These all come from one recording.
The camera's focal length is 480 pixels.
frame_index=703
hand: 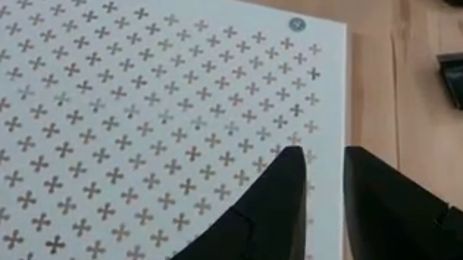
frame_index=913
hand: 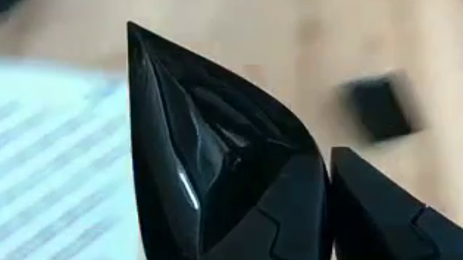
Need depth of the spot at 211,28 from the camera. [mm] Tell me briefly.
Estimated at 441 millimeters.
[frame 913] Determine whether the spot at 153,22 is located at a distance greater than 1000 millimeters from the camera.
No
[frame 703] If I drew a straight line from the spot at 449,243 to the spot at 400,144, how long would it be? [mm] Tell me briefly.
Approximately 382 millimeters.
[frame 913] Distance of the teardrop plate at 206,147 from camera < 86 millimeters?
No
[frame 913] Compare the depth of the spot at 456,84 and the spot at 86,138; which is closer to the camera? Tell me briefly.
Looks like the spot at 86,138.
